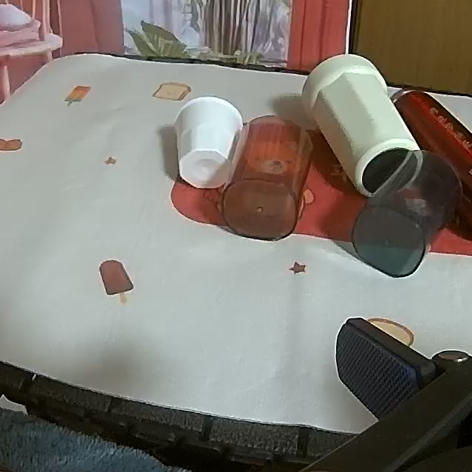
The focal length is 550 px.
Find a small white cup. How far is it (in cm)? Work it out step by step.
Pixel: (204, 141)
Opposite edges: (210, 96), (210, 188)
Size in the image = 188 − 96 = 92 px
Real size ≈ 8.7 cm
Depth = focal length × real size / size in the image = 550 × 8.7 / 92 = 52.0 cm
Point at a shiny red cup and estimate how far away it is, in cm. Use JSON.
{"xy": [466, 165], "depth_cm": 43.4}
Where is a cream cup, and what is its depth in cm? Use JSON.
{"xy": [363, 125], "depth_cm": 46.3}
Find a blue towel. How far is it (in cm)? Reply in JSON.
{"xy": [56, 439], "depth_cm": 31.6}
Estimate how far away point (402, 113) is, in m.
0.526
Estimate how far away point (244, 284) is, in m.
0.404
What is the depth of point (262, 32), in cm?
87.9
